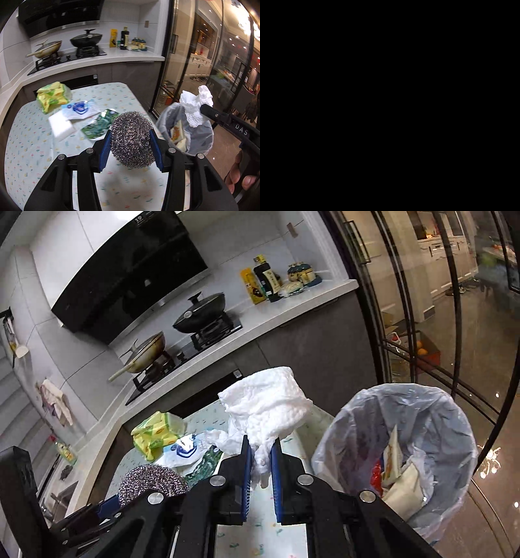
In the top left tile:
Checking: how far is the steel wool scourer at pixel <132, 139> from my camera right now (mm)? Roughly 114 mm
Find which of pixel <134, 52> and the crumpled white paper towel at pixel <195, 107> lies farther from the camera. Pixel <134, 52>
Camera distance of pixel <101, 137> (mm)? Roughly 235 mm
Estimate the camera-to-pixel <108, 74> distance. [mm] Roughly 772 mm
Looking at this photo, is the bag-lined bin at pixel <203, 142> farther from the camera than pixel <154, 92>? No
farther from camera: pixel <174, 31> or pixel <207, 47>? Pixel <174, 31>
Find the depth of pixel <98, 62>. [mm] Roughly 652 mm
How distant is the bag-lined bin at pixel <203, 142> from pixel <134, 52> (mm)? Roughly 898 mm
